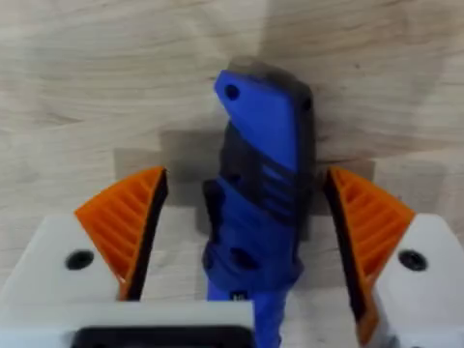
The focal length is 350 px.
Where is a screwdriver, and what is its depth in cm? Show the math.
Location: (260, 184)
Edges: (206, 199), (308, 210)
Apparent size = sqrt((308 - 206)**2 + (210 - 199)**2) = 103 px
Physical size ~ 5.2 cm
Depth = focal length * physical size / apparent size = 350 * 5.2 / 103 = 17.7 cm
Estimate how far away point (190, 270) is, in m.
0.240
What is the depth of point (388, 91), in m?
0.186
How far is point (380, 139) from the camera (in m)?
0.196
